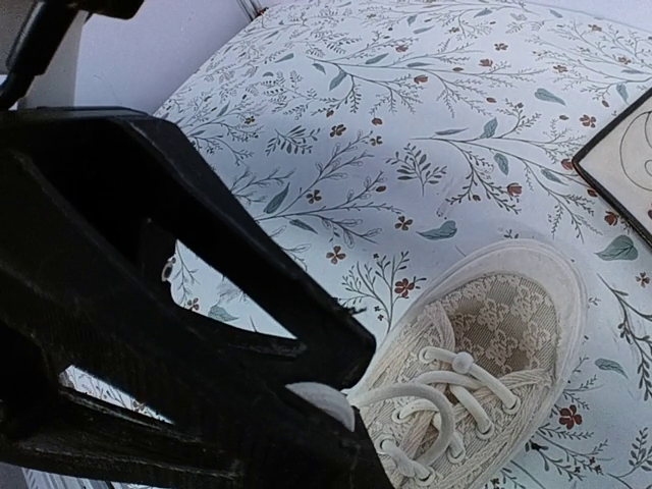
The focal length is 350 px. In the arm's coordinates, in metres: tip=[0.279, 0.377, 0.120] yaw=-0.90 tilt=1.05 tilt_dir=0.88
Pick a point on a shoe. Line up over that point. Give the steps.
Shoe: pixel (498, 325)
Spot straight below the gripper: (332, 420)
Gap right in the image ≈ 0.062 m
Gap up in the image ≈ 0.041 m
Image right, in the arm's axes = (cos(yaw), sin(yaw)) = (cos(-0.90), sin(-0.90)) = (0.622, -0.783)
Image up, in the arm's axes = (-sin(yaw), cos(yaw)) = (0.783, 0.622)
Move = gap right × image right + gap up × image up = 0.062 × (0.622, -0.783) + 0.041 × (0.783, 0.622) = (0.071, -0.023) m
Target = tip + move = (0.279, 0.377) + (0.071, -0.023) = (0.350, 0.354) m
Distance to move = √(0.071² + (-0.023)²) = 0.075 m
Lined up before the move (within 0.02 m)? 0.075 ≥ 0.02, so no
